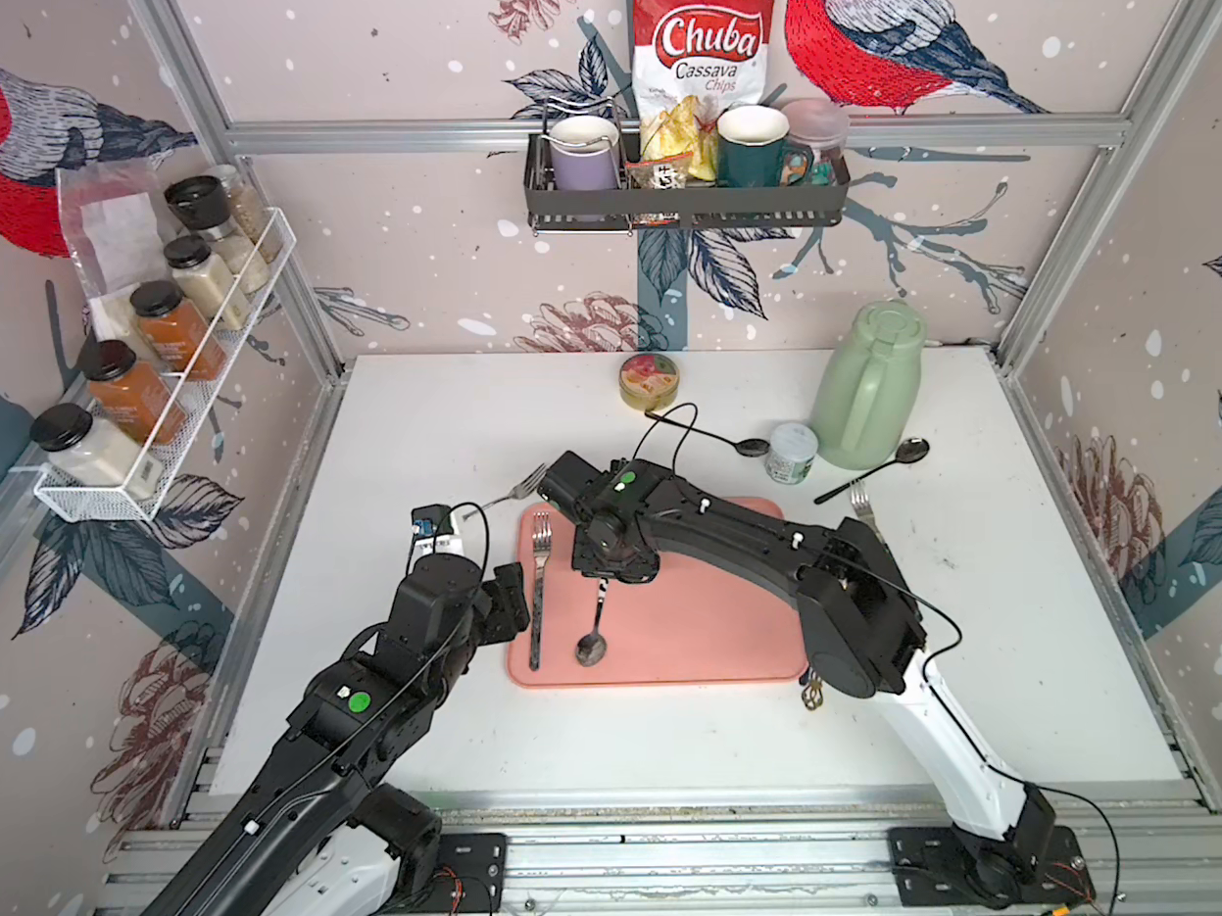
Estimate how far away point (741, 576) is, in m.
0.64
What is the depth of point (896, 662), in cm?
60.1
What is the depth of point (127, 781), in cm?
77.9
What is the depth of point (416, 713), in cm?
54.0
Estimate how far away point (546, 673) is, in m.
0.89
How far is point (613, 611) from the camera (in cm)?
92.7
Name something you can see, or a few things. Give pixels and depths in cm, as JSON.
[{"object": "white wire spice rack", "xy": [115, 471], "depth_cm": 63.4}, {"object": "round gold tin", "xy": [648, 383], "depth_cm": 115.8}, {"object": "white powder spice jar", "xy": [84, 452], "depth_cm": 61.2}, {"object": "beige spice jar", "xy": [205, 283], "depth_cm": 77.4}, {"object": "clear plastic bag", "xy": [119, 253], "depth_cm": 72.0}]
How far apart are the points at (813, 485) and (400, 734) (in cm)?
71.0
